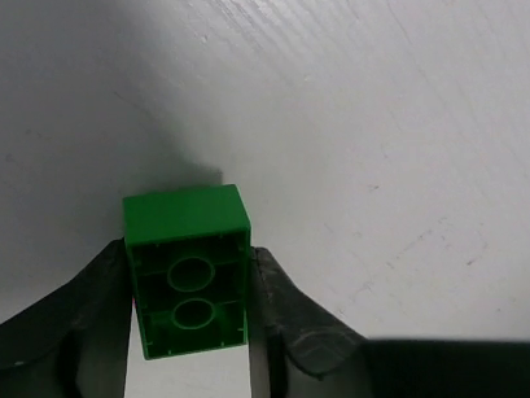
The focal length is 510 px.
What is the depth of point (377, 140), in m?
0.155
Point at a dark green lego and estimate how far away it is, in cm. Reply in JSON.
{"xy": [187, 236], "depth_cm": 12.5}
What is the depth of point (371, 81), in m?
0.142
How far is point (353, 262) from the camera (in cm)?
18.4
